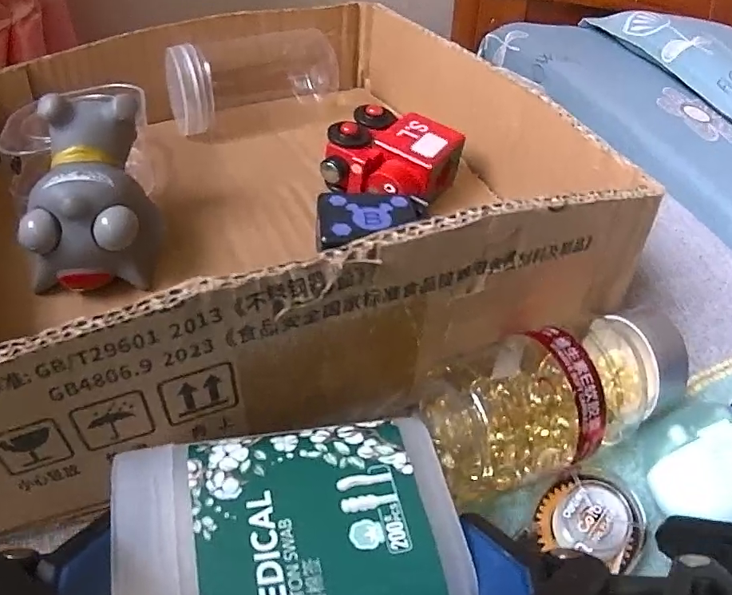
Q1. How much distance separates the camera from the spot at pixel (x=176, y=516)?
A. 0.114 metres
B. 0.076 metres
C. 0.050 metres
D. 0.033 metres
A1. A

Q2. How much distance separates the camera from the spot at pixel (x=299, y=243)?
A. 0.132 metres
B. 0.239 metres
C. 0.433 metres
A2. B

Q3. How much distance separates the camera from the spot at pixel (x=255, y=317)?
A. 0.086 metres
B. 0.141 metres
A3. B

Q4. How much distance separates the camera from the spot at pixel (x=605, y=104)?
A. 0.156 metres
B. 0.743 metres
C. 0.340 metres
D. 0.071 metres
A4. B

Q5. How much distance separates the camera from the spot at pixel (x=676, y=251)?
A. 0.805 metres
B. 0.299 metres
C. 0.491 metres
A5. B

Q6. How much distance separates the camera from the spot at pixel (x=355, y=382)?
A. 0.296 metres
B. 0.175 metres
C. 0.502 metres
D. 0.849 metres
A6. B

